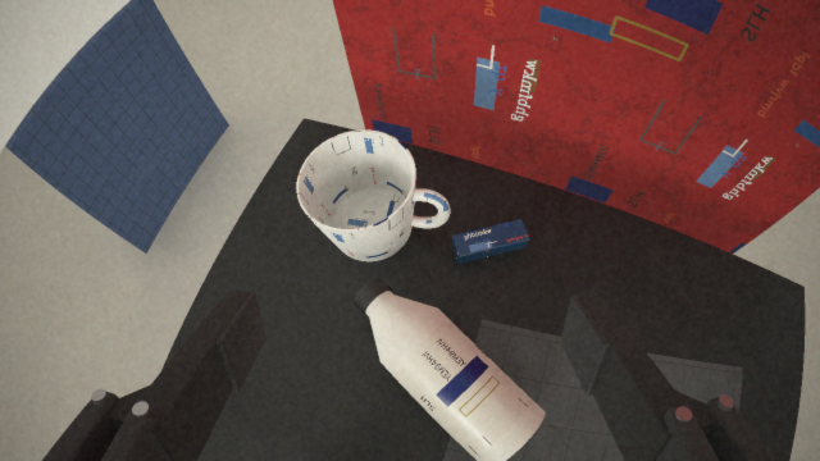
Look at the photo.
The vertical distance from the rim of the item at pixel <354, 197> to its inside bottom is 7.7 cm.
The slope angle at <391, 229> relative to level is 84 deg.
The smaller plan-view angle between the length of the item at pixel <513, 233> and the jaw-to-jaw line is 13 deg.
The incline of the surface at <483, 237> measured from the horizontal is 0 deg.
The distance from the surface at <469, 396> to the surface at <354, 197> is 21.9 cm.
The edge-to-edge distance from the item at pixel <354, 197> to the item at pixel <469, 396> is 2.5 cm.
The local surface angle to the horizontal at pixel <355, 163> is 84 deg.
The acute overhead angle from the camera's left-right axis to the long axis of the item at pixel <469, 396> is 47 deg.
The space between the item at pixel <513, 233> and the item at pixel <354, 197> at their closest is 1.3 cm.
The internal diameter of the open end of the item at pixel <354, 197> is 9.1 cm.
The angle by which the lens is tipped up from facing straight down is 26 deg.
